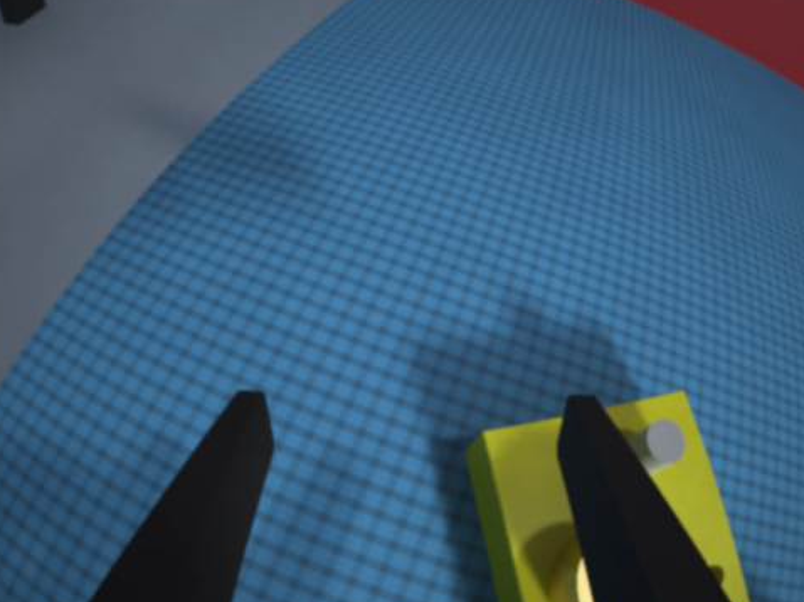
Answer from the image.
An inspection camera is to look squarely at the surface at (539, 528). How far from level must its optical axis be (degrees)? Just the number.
90
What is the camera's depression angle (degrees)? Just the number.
57
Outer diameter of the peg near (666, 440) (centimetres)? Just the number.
1.5
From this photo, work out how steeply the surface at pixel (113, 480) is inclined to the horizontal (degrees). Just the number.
0
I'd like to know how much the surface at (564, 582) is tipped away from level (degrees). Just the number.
90
